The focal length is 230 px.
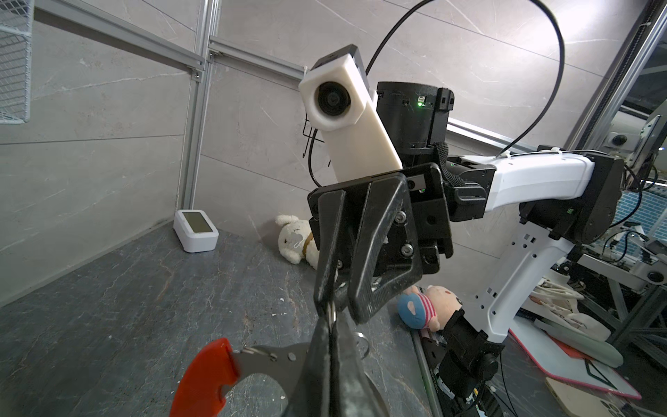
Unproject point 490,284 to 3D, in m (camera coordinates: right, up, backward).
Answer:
(0.277, -0.143, -0.410)

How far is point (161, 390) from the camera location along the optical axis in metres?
0.321

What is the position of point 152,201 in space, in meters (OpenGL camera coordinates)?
(-0.478, -0.009, -0.617)

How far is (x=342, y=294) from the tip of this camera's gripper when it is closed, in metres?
0.031

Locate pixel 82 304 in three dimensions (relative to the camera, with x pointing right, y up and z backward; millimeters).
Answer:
(-416, -167, -388)

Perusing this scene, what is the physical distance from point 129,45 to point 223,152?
304 millimetres

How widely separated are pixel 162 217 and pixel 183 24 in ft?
1.545

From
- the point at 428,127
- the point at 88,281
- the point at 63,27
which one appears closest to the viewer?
the point at 428,127

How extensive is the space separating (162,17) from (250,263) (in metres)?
0.553

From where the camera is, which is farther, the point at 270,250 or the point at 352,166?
the point at 270,250

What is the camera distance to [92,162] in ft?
1.458

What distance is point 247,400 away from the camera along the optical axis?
0.341 m

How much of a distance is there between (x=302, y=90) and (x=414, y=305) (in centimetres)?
57.7

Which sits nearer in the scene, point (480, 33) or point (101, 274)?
point (101, 274)

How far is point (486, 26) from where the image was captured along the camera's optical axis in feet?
1.899

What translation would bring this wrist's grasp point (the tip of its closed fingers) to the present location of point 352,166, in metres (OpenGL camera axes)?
(0.015, 0.072, -0.079)

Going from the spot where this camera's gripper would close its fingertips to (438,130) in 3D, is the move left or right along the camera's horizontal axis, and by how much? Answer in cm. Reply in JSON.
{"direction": "right", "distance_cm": 10.6}

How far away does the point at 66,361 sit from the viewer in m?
0.316

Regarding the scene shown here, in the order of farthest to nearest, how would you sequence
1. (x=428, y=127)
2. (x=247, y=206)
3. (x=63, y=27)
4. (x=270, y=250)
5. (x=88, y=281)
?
(x=247, y=206) > (x=270, y=250) > (x=88, y=281) > (x=63, y=27) > (x=428, y=127)

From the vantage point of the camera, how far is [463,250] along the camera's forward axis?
2.403 feet

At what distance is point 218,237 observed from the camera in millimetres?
673

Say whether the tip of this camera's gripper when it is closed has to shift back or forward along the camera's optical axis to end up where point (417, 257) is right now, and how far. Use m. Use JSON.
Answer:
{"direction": "forward", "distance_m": 0.060}

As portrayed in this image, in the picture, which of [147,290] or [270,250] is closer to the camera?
[147,290]

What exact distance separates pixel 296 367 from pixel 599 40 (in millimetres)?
914

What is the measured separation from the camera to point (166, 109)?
0.580 m

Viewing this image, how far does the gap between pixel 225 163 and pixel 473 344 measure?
2.404ft

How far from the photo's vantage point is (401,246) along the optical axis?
0.483 ft
